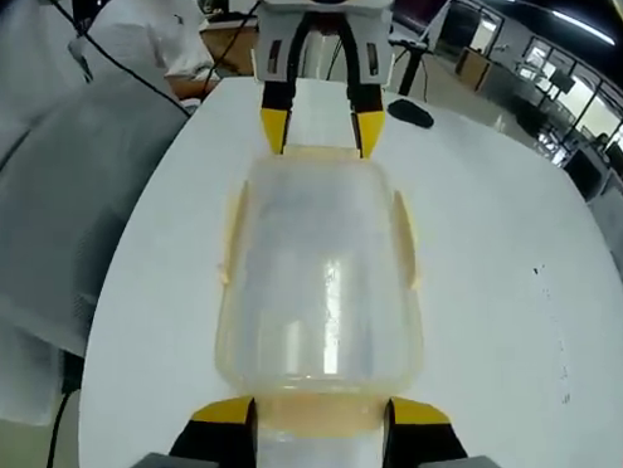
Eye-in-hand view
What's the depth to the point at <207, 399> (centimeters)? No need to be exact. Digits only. 18
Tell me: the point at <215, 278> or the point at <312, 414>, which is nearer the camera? point at <312, 414>
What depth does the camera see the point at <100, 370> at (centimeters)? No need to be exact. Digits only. 17
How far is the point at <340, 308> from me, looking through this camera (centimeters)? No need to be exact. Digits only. 18
